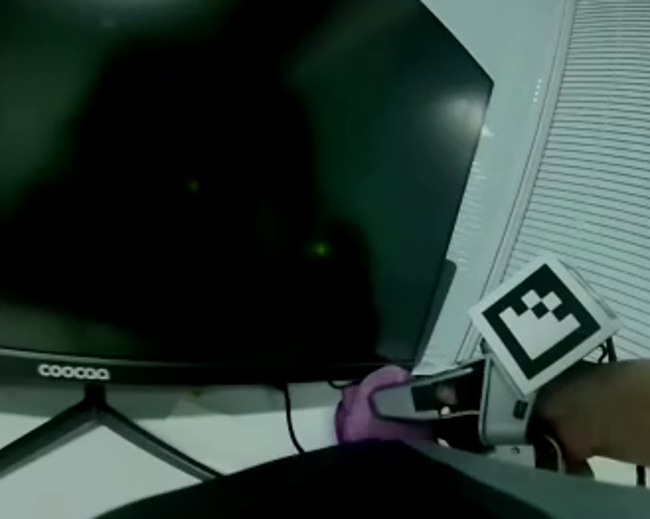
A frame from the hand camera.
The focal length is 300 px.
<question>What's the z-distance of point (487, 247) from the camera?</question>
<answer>67.4 cm</answer>
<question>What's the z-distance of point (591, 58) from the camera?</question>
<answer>59.1 cm</answer>
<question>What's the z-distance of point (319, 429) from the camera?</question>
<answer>33.1 cm</answer>
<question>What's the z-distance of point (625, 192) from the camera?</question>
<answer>49.1 cm</answer>
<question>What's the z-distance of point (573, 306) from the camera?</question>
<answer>12.5 cm</answer>
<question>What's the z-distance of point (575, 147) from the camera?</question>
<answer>61.0 cm</answer>
